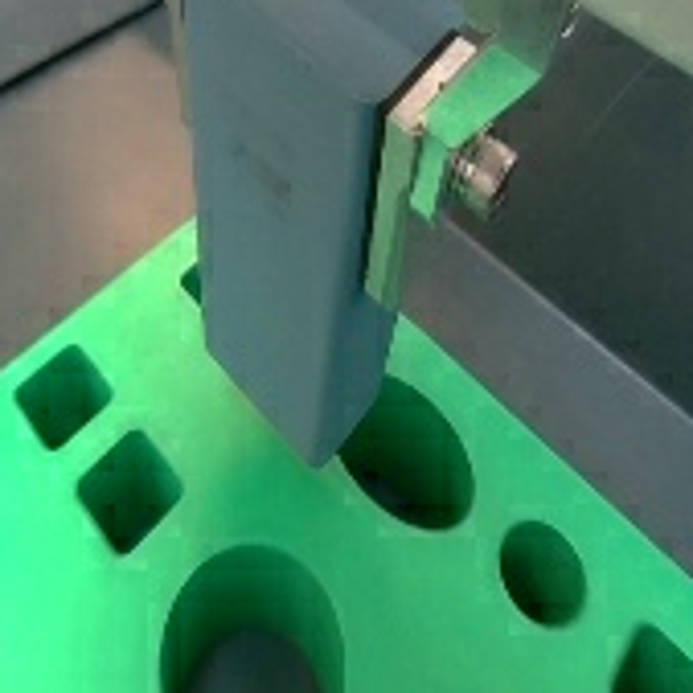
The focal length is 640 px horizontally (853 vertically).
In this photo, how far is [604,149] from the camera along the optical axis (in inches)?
11.77

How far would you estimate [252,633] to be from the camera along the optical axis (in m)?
0.232

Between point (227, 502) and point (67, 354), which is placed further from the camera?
point (67, 354)

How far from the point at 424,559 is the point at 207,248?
0.327 ft

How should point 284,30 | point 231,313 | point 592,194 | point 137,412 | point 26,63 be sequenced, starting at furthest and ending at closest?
point 26,63 → point 592,194 → point 137,412 → point 231,313 → point 284,30

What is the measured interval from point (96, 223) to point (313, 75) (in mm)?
253

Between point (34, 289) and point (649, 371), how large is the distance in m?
0.295

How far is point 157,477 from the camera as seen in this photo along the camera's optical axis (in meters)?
0.221

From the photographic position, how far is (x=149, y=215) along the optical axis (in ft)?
1.091

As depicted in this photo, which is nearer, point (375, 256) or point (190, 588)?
point (375, 256)

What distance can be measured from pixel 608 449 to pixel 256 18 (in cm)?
23.9

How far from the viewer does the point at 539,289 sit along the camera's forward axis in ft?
1.104

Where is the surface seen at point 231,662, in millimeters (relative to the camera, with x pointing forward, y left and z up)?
(227, 41, -84)

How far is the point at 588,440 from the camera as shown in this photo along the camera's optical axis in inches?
11.67

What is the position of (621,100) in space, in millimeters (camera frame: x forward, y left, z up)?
(289, -118, 80)

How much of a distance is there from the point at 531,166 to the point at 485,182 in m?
0.230

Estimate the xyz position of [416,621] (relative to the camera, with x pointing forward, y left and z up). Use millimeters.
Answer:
(194, -20, -60)

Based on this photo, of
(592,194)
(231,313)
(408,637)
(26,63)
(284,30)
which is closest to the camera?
(284,30)

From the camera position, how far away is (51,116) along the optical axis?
1.194 feet

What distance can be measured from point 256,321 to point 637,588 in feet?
0.441

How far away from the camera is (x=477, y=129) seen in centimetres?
10.1

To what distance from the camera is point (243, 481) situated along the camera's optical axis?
0.682 feet

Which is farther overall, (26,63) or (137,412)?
(26,63)
